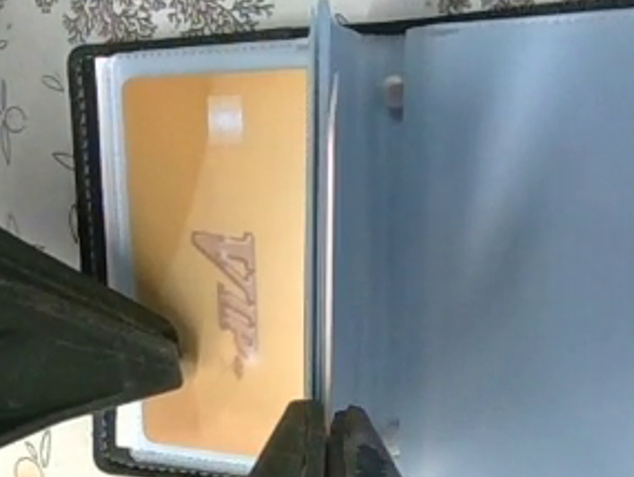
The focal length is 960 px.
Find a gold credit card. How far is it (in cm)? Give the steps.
Pixel: (211, 123)
Endpoints: (214, 73), (221, 450)
Size in the image = √((221 − 214)² + (450 − 73)²) = 377 px
Physical size ≈ 8.3 cm
Distance = focal length × physical size / size in the image = 960 × 8.3 / 377 = 21.1 cm
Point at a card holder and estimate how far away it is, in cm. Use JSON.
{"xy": [544, 211], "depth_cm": 18.8}
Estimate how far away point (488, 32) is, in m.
0.190
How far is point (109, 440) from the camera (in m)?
0.232
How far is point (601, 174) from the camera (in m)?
0.183
